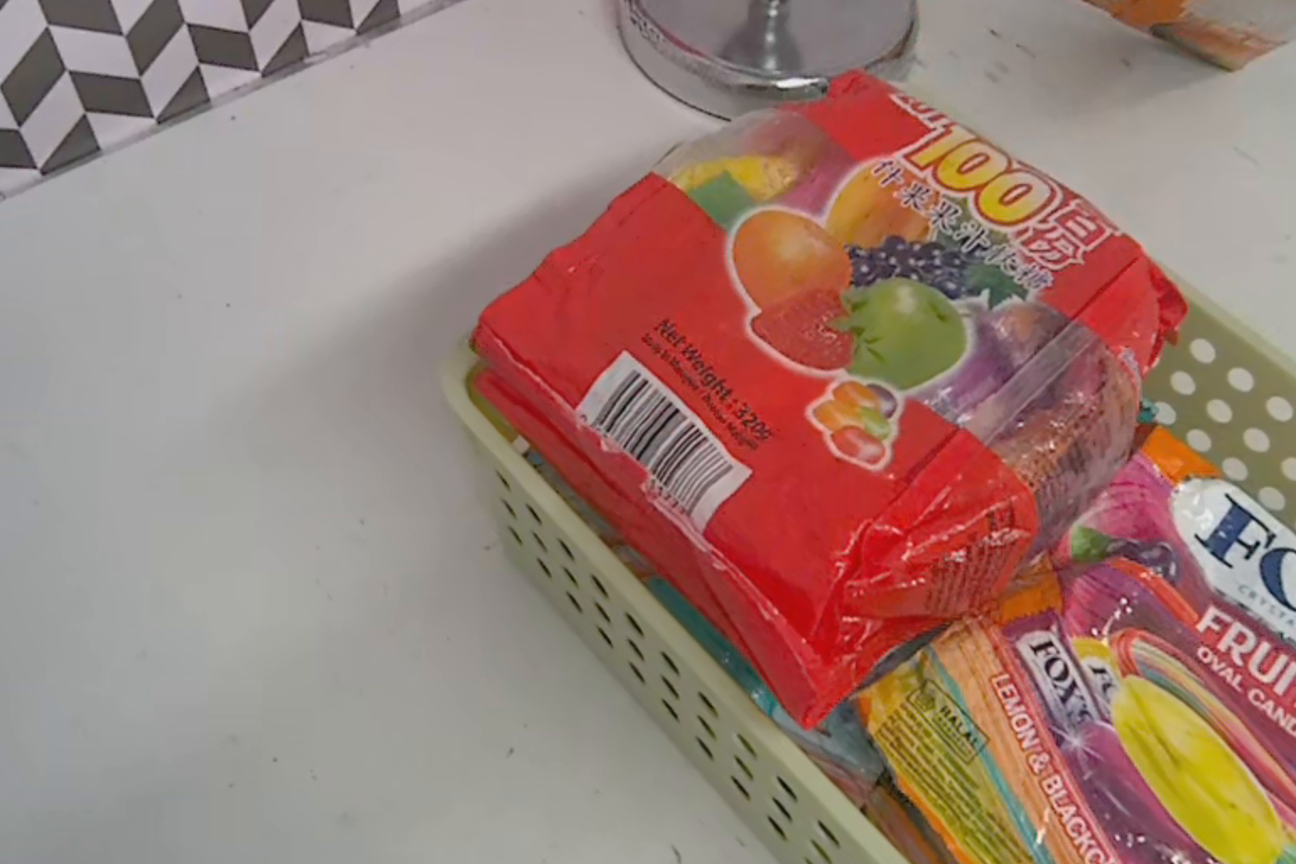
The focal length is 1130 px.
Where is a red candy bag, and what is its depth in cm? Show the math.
Position in the image: (826, 361)
Edges: (642, 549), (1034, 171)
Apparent size = sqrt((1034 - 642)**2 + (549 - 171)**2) = 545 px
True size ~ 16.2 cm
Depth = focal length * true size / apparent size = 1130 * 16.2 / 545 = 33.6 cm
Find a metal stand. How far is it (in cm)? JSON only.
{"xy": [768, 4], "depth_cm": 55.6}
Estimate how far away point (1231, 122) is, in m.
0.568
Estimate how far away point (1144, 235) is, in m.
0.515
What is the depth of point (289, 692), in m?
0.354
